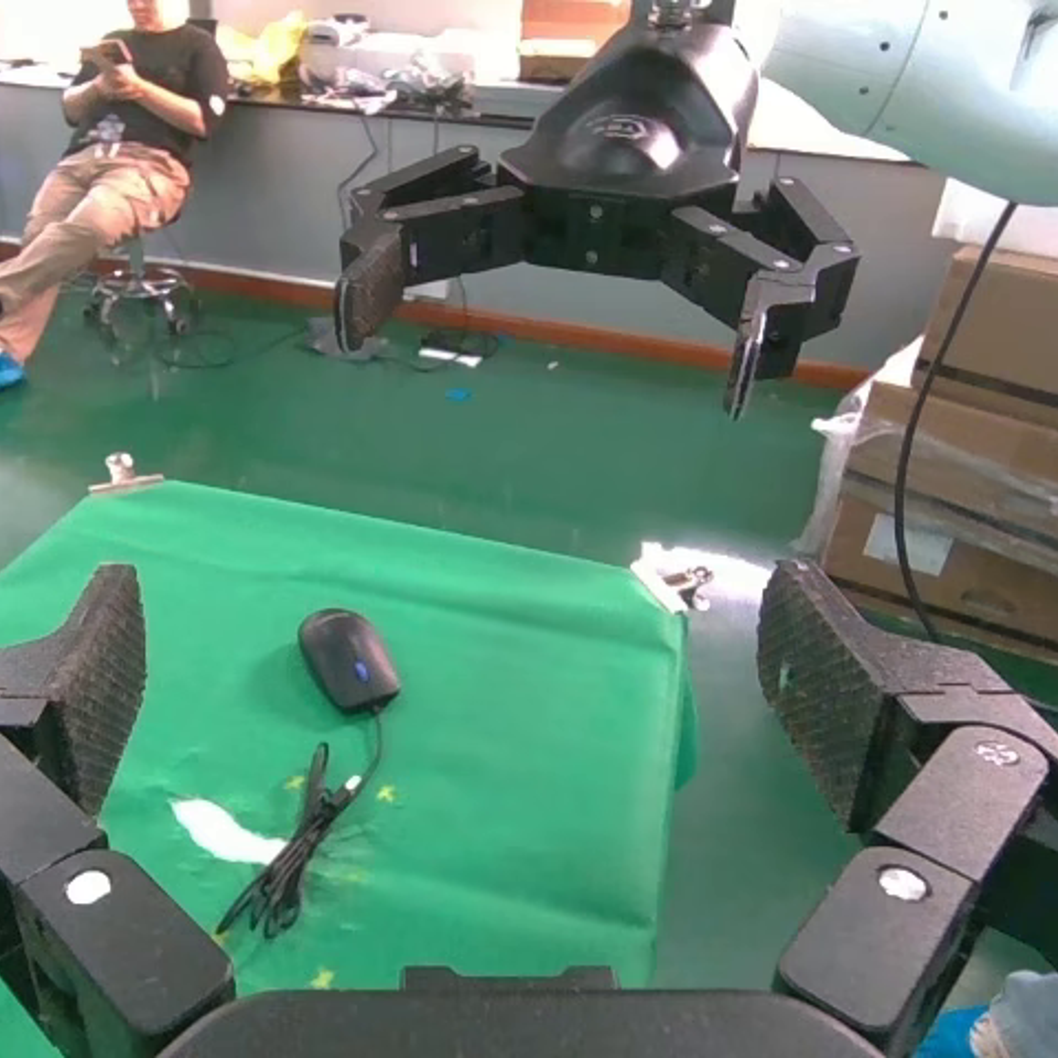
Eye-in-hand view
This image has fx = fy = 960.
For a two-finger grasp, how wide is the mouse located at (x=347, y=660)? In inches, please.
around 2.5 in
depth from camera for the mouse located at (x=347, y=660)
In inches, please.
around 29.8 in
